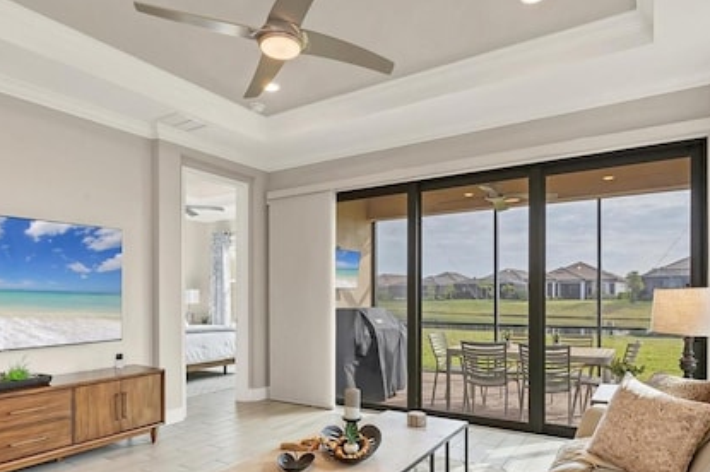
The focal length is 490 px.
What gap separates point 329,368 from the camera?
5099 millimetres

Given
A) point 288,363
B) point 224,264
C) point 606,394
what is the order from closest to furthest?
point 606,394 < point 288,363 < point 224,264

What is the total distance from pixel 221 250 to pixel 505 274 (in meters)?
6.36

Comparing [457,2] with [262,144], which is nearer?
[457,2]

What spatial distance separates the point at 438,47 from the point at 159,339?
11.3 feet

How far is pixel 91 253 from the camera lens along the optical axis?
4113 millimetres

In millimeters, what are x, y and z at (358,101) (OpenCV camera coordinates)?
(35, -1157, 4357)

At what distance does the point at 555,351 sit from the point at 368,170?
8.13ft

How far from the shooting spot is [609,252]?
393 centimetres

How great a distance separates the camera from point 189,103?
425 cm

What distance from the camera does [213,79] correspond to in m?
4.09

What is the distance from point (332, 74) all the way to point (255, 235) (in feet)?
7.58

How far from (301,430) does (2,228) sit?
9.14 ft

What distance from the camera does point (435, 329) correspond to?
4.71m

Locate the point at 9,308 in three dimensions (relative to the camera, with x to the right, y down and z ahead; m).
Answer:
(-2.49, 0.53, 3.58)

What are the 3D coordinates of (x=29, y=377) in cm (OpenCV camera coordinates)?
(-221, 97, 335)

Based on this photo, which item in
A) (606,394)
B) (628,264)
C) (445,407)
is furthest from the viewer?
(445,407)

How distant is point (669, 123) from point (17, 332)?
4.98m

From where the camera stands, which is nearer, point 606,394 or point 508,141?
point 606,394

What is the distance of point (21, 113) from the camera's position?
3.80 meters

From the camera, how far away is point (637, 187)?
3.87 meters

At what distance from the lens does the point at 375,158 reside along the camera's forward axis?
5.06 metres
